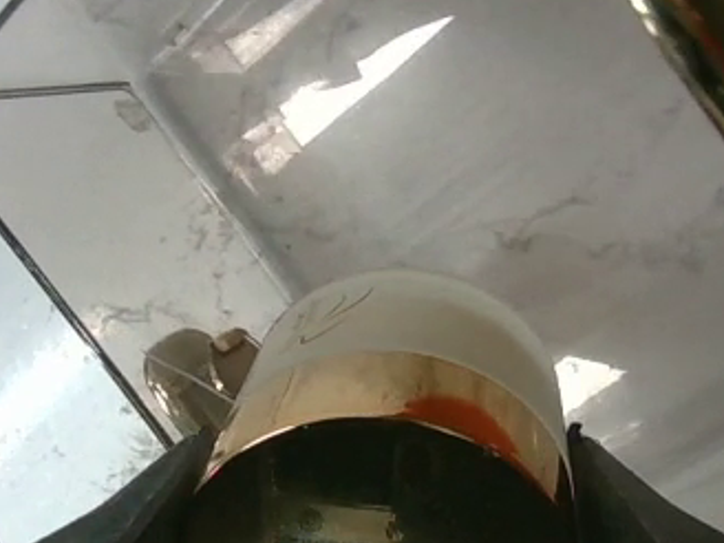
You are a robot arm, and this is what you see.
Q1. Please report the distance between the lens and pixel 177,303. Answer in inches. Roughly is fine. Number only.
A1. 9

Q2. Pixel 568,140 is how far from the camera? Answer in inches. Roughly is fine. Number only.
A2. 8

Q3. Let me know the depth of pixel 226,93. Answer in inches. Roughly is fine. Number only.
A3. 9

